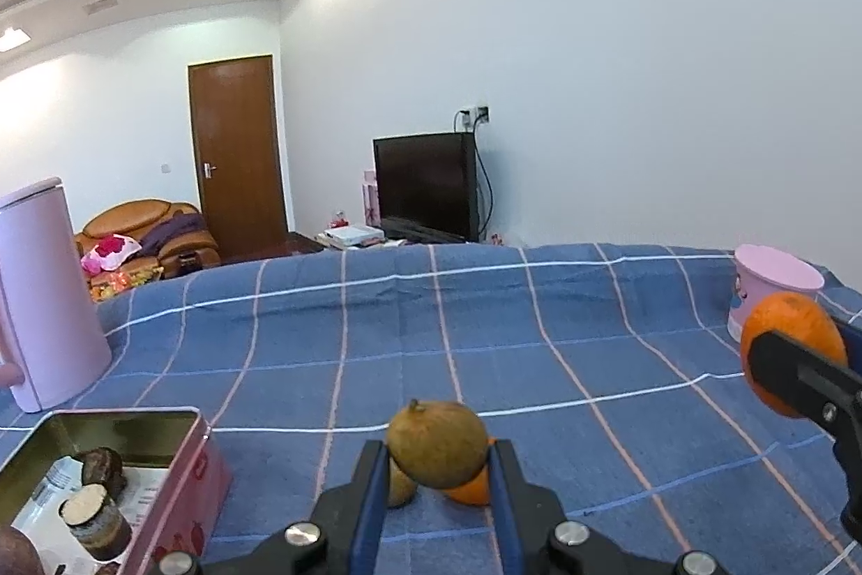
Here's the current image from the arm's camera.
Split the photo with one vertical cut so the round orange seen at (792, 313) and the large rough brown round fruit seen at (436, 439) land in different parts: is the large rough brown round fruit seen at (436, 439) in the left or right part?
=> left
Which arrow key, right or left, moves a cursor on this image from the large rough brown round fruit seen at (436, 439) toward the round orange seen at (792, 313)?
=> right
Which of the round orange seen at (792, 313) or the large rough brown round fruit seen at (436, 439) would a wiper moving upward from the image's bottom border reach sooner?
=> the large rough brown round fruit
